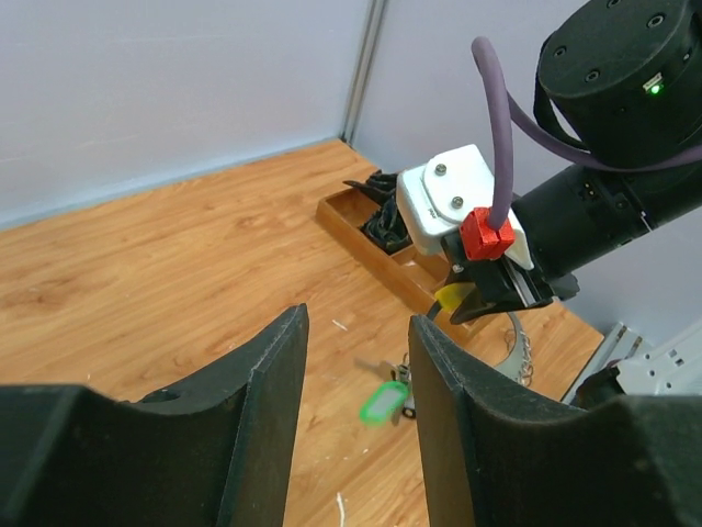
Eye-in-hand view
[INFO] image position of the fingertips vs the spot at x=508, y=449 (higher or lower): higher
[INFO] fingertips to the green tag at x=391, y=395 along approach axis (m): 0.15
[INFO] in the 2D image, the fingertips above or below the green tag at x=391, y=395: above
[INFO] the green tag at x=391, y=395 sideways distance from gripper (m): 0.04 right
